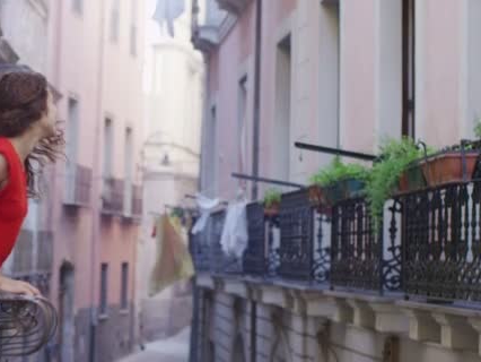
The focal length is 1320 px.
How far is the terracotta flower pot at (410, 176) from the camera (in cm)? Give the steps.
Edge pixels: (397, 182), (426, 182)
Real size ≈ 20.0 cm
Apparent size = 426 − 397 = 29 px
Distance from the camera = focal length × real size / apparent size = 1320 × 20.0 / 29 = 910.3 cm
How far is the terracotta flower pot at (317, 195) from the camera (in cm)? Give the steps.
Edge pixels: (316, 184), (316, 205)
Real size ≈ 19.6 cm
Apparent size = 205 − 184 = 21 px
Distance from the camera = focal length × real size / apparent size = 1320 × 19.6 / 21 = 1232.0 cm
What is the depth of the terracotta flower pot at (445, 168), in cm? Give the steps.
Edge pixels: (420, 165), (479, 155)
Real size ≈ 36.9 cm
Apparent size = √((479 − 420)² + (165 − 155)²) = 60 px
Distance from the camera = focal length × real size / apparent size = 1320 × 36.9 / 60 = 811.8 cm
